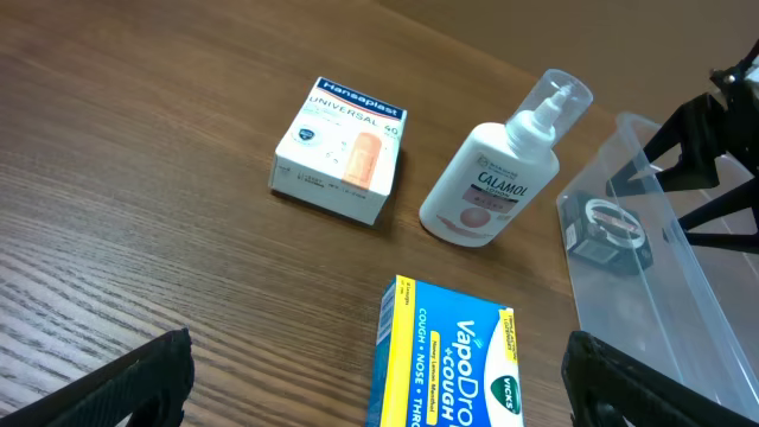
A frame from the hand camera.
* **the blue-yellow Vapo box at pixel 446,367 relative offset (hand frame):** Right by 3.6 cm, down by 8.9 cm, forward by 7.6 cm.
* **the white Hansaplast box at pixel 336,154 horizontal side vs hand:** Left.
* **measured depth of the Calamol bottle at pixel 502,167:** 23.8 cm.
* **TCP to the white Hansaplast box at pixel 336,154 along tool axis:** 18.4 cm.
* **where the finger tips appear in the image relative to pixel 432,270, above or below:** Below.
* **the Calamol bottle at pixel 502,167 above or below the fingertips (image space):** Above.
